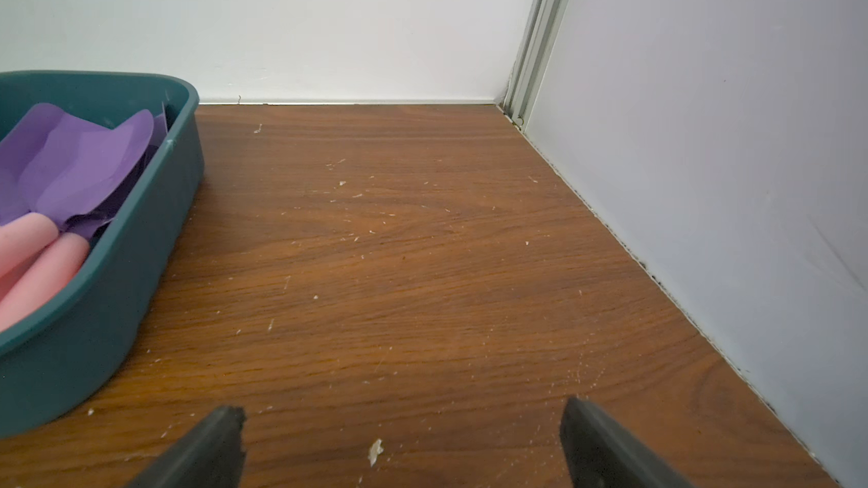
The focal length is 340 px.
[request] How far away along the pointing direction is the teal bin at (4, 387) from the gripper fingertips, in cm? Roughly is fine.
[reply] 3 cm
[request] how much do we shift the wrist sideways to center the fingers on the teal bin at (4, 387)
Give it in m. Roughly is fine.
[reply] 0.15 m to the left
